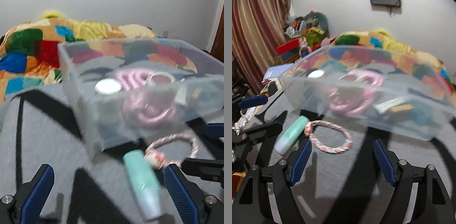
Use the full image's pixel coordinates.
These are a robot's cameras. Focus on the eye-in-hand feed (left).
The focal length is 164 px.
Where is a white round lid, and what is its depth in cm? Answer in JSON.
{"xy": [108, 86], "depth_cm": 17.6}
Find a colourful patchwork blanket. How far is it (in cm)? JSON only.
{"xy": [24, 57], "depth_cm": 51.8}
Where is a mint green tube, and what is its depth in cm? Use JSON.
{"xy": [142, 185], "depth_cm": 13.6}
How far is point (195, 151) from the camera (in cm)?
17.7
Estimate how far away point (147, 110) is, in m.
0.160
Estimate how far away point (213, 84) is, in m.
0.181
